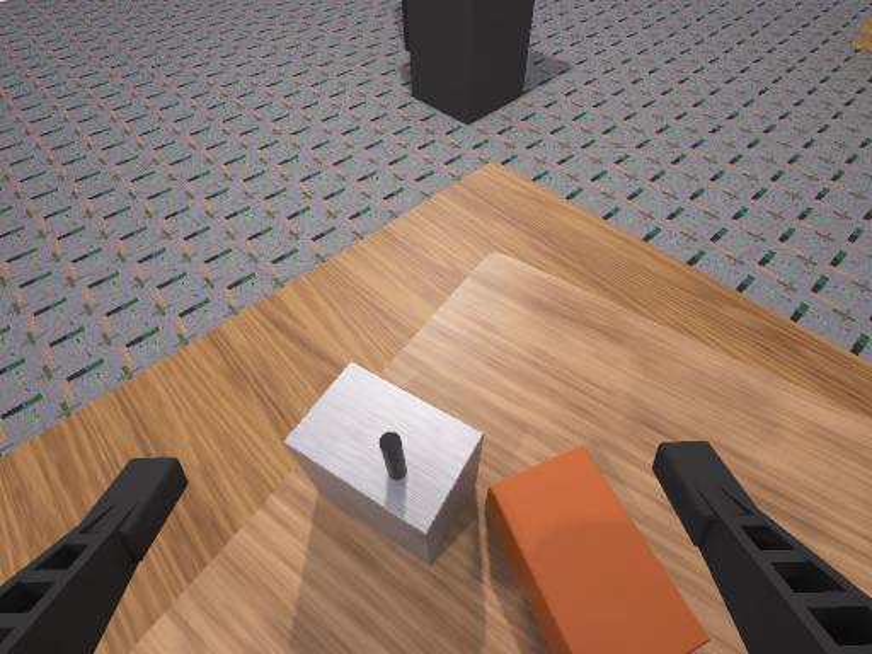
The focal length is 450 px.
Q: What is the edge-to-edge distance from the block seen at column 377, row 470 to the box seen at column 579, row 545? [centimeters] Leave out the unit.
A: 1.0
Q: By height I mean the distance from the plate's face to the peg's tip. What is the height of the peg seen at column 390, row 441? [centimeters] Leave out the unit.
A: 2.9
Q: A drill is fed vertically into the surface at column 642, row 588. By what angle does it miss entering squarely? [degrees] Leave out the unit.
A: 0
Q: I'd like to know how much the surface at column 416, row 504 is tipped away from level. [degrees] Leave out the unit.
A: 0
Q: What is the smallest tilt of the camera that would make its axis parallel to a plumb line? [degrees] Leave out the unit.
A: 37
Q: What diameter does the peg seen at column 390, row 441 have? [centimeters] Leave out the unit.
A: 0.8
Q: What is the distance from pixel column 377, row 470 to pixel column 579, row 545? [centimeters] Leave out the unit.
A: 9.4
